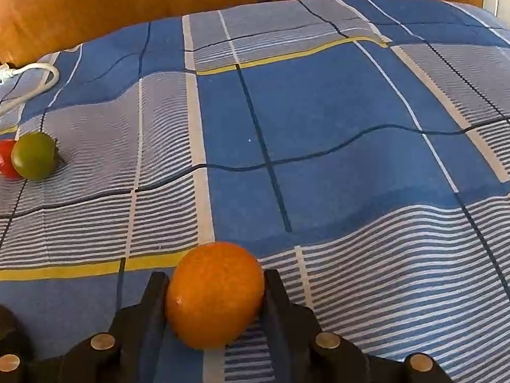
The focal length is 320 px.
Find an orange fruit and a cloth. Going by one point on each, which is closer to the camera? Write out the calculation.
Orange fruit: at (216, 288), depth ~ 9.9 cm
Cloth: at (433, 189), depth ~ 12.9 cm
Compare the depths: 9.9 < 12.9
Closer: orange fruit
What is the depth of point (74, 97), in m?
0.26
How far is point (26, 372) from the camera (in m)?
0.07
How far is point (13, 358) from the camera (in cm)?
6.6
